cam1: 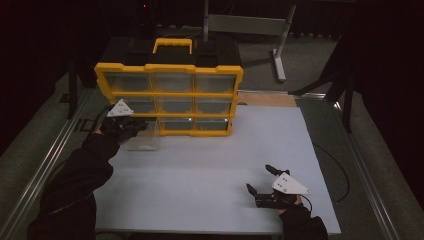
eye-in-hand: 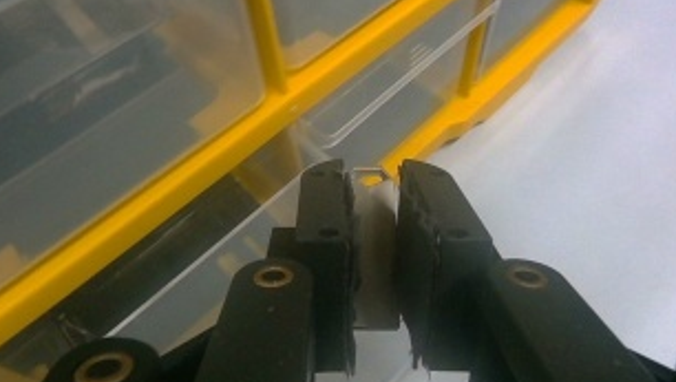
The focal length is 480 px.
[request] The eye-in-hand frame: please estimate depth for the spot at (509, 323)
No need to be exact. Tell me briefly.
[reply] About 0.06 m.
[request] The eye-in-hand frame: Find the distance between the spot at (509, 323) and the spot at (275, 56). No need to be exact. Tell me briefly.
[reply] Looks like 0.11 m.
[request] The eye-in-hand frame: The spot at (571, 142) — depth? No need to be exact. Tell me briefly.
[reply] Roughly 0.29 m from the viewpoint.
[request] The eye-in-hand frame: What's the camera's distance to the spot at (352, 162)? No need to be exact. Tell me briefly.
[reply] 0.23 m, roughly.
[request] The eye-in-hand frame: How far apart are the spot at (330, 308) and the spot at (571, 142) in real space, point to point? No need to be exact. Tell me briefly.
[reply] I get 0.26 m.
